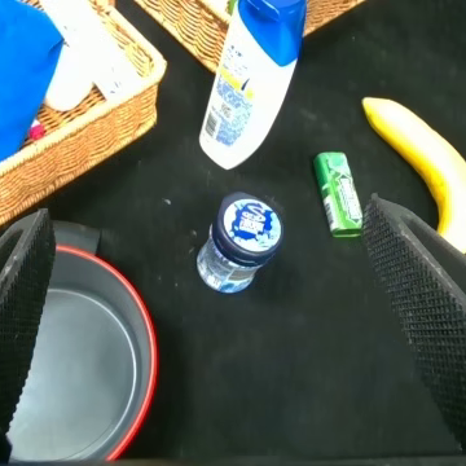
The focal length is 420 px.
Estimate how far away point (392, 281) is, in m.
0.114
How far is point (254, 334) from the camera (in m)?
0.329
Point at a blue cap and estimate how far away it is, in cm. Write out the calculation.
Position in the image: (247, 228)
Endpoints: (218, 216), (277, 246)
Size in pixels = sqrt((277 - 218)^2 + (246 - 216)^2) = 66 px
True size: about 4.4 cm
Depth = focal length * true size / size in pixels = 420 * 4.4 / 66 = 28.0 cm
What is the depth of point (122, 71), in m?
0.369
